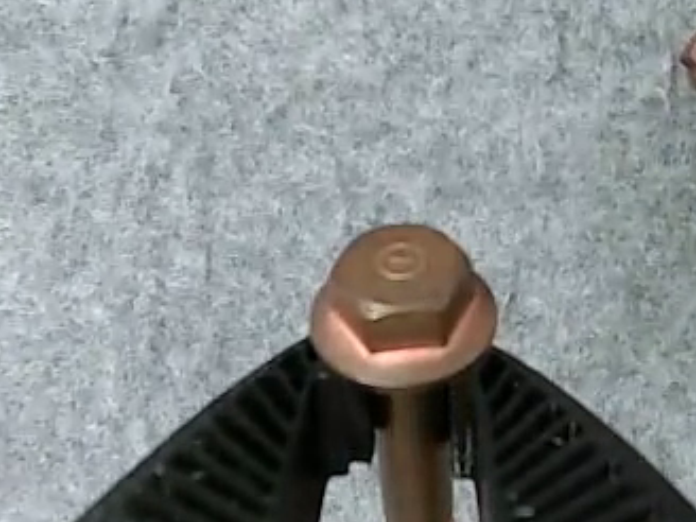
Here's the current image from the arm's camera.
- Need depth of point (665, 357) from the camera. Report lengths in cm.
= 23.5
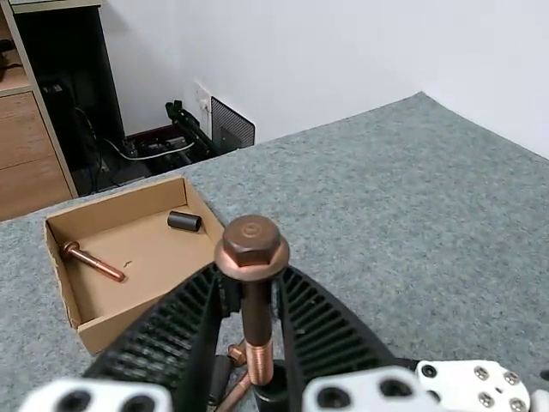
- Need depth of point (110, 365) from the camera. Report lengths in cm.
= 8.2
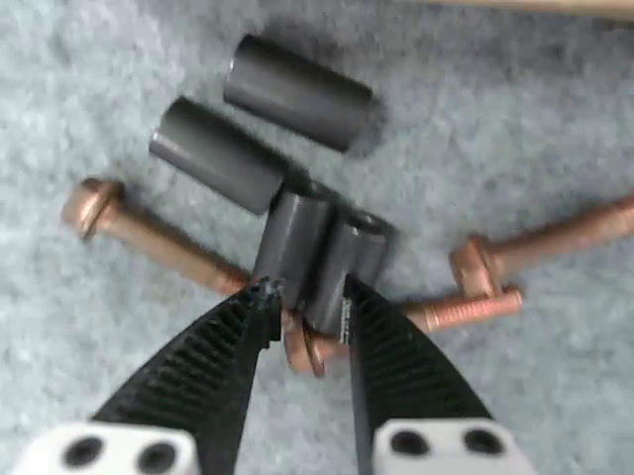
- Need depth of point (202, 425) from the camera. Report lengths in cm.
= 8.1
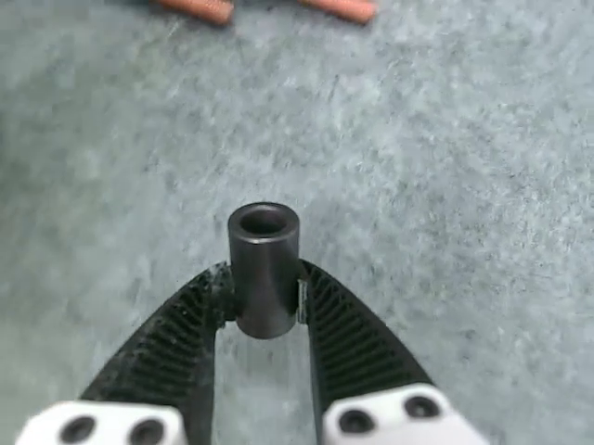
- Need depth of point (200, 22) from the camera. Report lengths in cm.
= 15.9
